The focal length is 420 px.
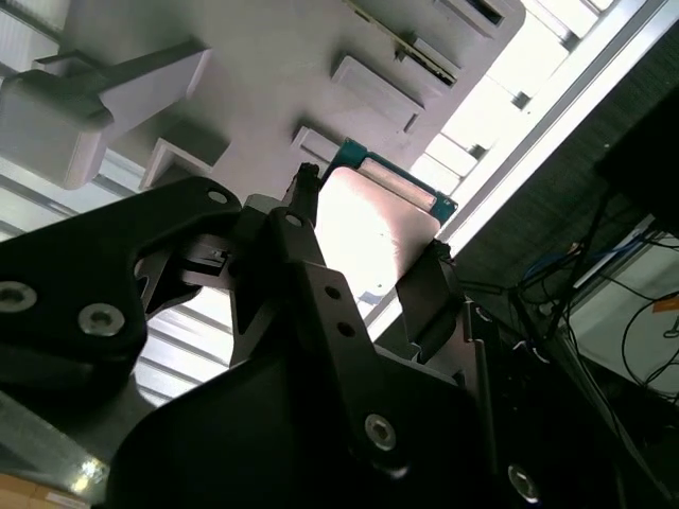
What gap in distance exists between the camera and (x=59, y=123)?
0.421 feet

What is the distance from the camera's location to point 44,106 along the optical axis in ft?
0.414

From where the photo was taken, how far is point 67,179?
0.139 m

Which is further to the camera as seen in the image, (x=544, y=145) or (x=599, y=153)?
(x=599, y=153)

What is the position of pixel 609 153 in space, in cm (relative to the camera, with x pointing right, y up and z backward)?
(71.2, 26.0, -109.2)

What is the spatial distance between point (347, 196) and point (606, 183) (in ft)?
4.087

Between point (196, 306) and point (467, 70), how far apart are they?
27.2cm

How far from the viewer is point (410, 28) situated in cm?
23.4

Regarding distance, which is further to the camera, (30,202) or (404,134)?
(30,202)

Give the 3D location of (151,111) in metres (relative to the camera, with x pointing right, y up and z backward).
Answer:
(-0.092, 0.069, -0.206)

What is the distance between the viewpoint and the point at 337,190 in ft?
0.451

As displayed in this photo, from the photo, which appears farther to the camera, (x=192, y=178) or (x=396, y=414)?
(x=192, y=178)

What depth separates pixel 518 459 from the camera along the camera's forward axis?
0.070 m

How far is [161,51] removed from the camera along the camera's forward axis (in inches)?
8.11

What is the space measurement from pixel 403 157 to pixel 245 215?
0.184 metres

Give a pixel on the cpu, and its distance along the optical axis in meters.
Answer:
[372, 217], 0.145 meters

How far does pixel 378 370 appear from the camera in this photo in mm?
74

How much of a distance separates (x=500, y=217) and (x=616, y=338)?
0.538 metres
